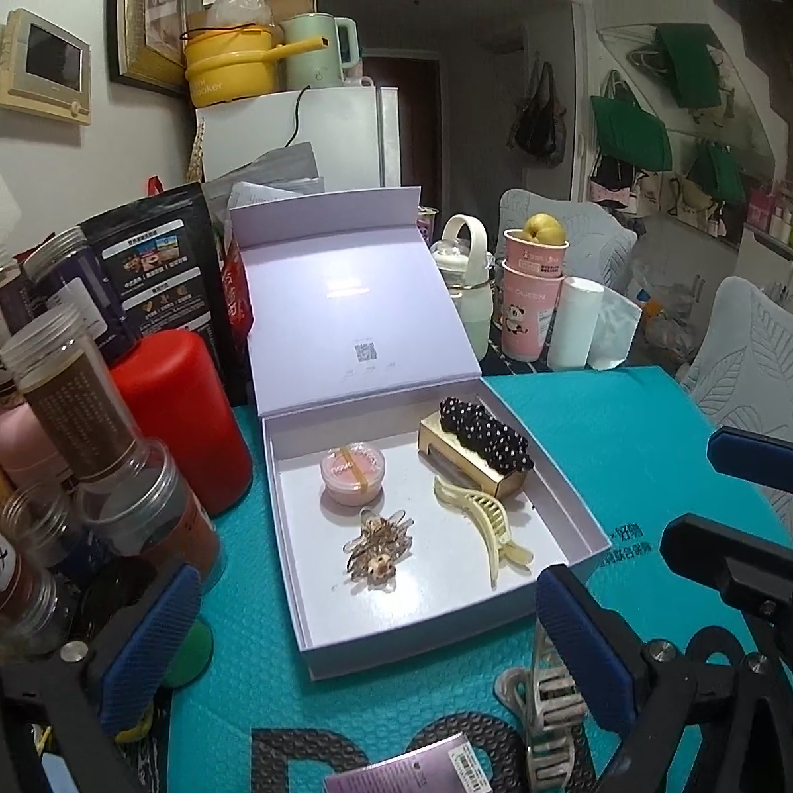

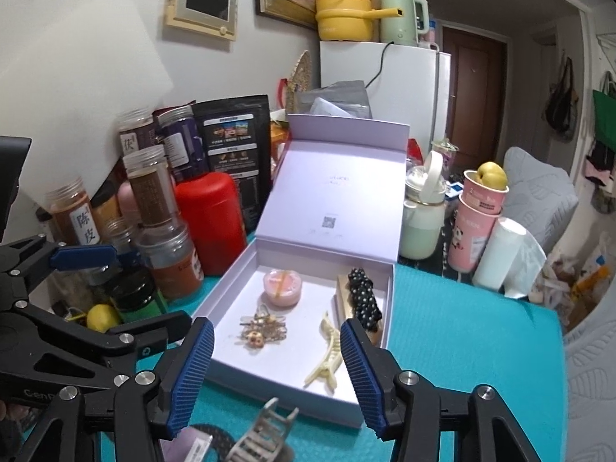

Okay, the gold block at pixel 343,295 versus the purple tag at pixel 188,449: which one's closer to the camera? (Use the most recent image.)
purple tag

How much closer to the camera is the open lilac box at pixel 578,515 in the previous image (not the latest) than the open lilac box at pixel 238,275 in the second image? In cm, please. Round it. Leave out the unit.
13

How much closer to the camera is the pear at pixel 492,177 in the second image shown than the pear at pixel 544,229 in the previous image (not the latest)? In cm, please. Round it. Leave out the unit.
8

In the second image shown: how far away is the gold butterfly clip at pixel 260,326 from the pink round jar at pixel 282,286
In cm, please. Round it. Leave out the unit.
7

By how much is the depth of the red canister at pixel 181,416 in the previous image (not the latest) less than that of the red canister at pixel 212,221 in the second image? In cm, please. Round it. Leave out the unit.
12

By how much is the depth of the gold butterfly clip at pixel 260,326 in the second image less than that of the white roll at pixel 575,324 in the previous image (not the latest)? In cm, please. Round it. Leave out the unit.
13

